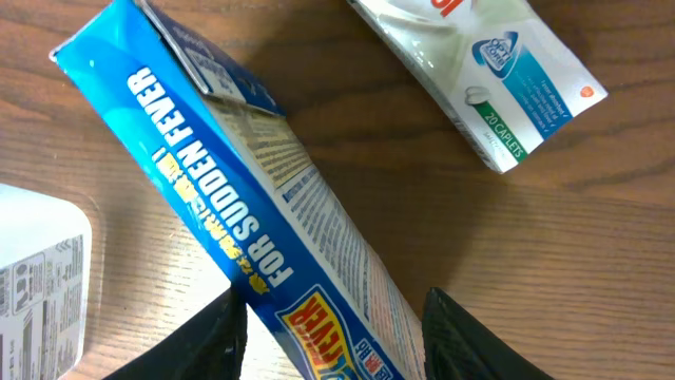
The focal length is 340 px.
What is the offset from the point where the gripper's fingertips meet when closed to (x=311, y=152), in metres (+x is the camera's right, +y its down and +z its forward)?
(-0.012, -0.054, 0.086)

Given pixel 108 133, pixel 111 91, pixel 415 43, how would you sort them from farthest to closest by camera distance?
pixel 108 133, pixel 415 43, pixel 111 91

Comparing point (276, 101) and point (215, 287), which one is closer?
point (276, 101)

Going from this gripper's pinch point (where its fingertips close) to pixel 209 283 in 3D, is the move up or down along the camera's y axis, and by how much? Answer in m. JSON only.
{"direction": "down", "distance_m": 0.021}

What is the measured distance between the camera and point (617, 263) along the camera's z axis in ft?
0.572

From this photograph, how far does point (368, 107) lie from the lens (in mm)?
174

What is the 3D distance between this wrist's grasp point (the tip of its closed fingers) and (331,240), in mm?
23

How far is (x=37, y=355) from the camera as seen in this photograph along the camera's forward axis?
6.99 inches

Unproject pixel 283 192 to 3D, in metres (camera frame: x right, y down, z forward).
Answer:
(-0.014, 0.001, 0.093)

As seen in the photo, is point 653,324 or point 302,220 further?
point 653,324

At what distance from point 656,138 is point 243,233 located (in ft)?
0.646

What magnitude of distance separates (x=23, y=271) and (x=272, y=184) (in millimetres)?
153

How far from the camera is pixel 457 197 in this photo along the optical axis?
17.7 cm

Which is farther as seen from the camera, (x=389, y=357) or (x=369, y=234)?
(x=369, y=234)

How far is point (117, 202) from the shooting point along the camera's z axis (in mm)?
198

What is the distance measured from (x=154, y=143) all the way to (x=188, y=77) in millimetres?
17

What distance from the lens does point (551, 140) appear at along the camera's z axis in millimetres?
167

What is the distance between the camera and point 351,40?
0.169m

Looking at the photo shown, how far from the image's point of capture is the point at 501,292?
0.602 feet

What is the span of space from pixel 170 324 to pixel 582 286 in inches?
9.28

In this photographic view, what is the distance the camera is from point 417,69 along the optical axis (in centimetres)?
15.1

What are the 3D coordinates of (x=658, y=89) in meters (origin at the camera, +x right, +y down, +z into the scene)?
(0.152, -0.046, 0.159)

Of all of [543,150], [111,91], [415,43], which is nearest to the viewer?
[111,91]

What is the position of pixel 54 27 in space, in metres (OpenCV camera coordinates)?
(-0.152, -0.087, 0.184)

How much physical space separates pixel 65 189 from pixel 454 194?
22.2 cm

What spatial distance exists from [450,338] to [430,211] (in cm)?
11.1

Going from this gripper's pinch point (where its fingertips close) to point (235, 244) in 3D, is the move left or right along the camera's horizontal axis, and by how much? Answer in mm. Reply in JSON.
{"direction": "left", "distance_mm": 23}
